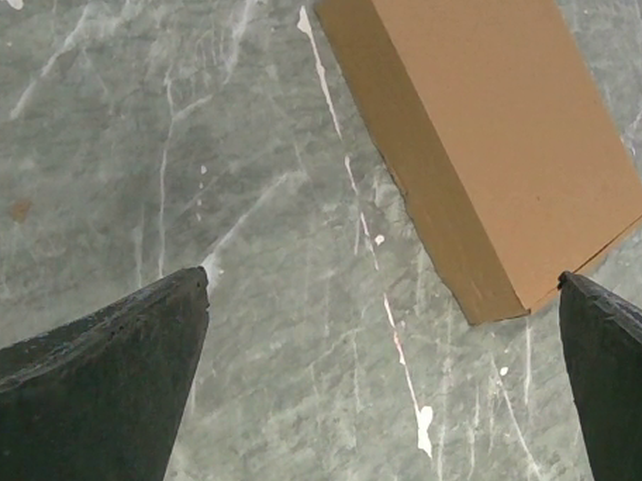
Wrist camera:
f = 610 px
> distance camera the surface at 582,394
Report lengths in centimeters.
roughly 12.3 centimeters
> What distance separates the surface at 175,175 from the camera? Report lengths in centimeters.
roughly 37.4 centimeters
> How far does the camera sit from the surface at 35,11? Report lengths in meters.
roughly 0.357 meters
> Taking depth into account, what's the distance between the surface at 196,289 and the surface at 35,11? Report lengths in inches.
roughly 11.0 inches
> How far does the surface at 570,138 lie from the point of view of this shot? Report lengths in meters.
roughly 0.447 meters
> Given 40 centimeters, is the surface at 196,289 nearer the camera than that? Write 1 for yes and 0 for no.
1
